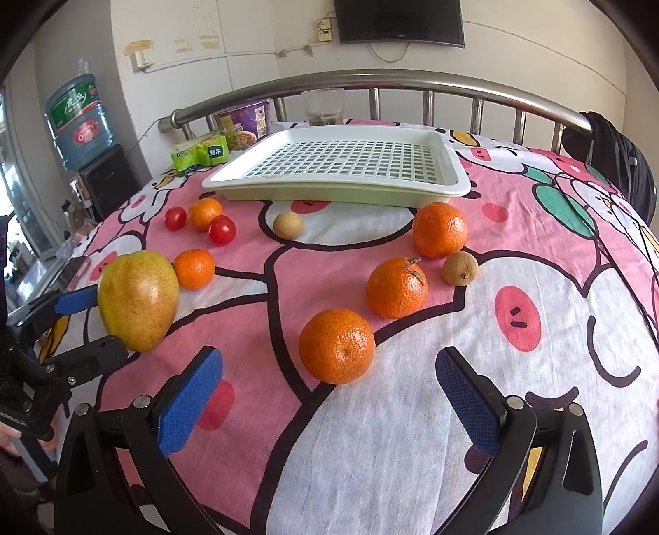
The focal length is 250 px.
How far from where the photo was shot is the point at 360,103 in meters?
1.34

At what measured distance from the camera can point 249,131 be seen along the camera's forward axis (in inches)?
17.01

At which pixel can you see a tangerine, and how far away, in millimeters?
(337,346), 115 millimeters

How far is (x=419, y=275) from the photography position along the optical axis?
0.14m

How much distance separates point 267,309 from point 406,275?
3.83 inches

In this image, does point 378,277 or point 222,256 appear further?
point 222,256

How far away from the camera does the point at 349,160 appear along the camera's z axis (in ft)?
1.10

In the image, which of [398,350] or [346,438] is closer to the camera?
[346,438]

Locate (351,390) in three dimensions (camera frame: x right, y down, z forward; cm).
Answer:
(1.3, 6.3, 12.8)

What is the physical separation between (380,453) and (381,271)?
0.334ft

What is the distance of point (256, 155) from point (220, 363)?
361 millimetres

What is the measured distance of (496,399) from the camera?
6.2cm

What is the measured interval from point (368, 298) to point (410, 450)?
0.307ft

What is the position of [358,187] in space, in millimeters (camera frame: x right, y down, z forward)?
(28, -81, 223)

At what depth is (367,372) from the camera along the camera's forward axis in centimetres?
13.5

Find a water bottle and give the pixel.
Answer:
(78, 119)

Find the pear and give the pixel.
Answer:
(138, 301)

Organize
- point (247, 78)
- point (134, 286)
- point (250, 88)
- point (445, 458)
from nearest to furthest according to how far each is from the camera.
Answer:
point (445, 458)
point (134, 286)
point (250, 88)
point (247, 78)

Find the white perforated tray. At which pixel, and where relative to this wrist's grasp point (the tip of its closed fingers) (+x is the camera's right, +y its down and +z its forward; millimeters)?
[330, 191], offset (2, -122, 123)

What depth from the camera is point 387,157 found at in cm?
33.1

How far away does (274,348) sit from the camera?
152mm
